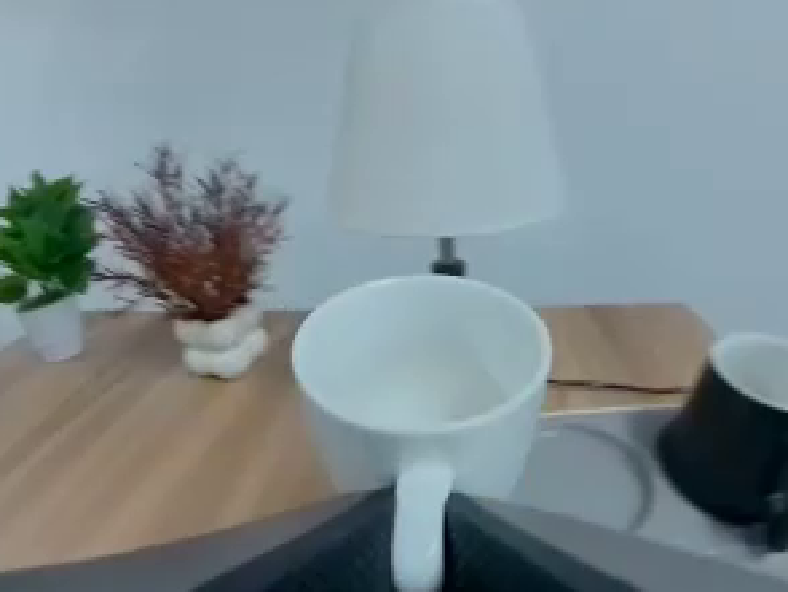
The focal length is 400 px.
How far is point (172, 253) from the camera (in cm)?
38.5
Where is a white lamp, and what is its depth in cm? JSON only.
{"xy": [446, 148], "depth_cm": 26.1}
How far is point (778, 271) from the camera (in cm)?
55.9
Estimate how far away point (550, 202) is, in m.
0.287
